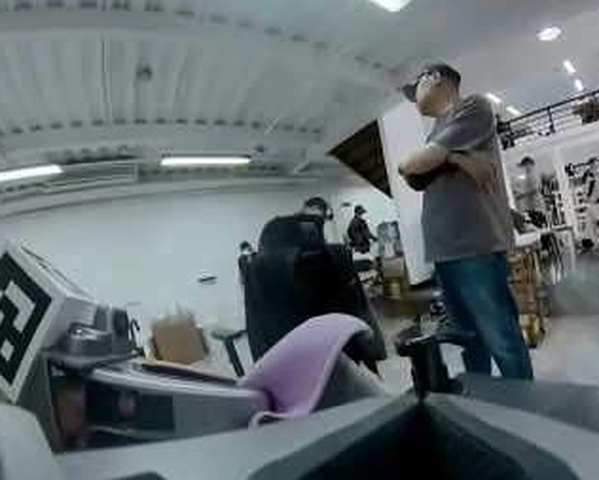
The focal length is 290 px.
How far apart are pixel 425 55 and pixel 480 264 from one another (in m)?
2.753

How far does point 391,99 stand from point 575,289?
293.2 cm

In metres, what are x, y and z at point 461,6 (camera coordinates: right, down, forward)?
(1.194, -2.124, 1.868)

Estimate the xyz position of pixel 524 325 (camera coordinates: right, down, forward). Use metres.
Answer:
(1.572, 0.637, 1.570)

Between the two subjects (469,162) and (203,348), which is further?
(203,348)

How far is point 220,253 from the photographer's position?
5.129 m

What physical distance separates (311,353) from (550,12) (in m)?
3.056

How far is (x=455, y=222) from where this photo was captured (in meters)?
0.939

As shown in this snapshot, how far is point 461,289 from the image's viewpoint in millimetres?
958

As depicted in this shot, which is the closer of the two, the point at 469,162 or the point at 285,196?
the point at 469,162

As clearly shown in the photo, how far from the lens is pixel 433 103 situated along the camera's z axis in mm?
1068

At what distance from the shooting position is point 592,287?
1483 mm

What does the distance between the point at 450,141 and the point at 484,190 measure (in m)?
0.224

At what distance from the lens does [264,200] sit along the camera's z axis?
17.711 ft

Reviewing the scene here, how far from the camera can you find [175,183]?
15.592 feet

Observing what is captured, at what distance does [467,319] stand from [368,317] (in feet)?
1.600

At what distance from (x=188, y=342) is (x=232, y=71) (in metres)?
3.478

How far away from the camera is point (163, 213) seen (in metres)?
4.769

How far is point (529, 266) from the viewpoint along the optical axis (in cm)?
158.3

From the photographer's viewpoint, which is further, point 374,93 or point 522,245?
point 374,93

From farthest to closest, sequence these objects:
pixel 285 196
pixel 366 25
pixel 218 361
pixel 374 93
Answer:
1. pixel 285 196
2. pixel 218 361
3. pixel 374 93
4. pixel 366 25

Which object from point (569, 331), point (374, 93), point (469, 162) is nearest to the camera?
point (469, 162)

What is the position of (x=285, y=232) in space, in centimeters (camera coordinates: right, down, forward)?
(-5.7, -3.0, 119.8)
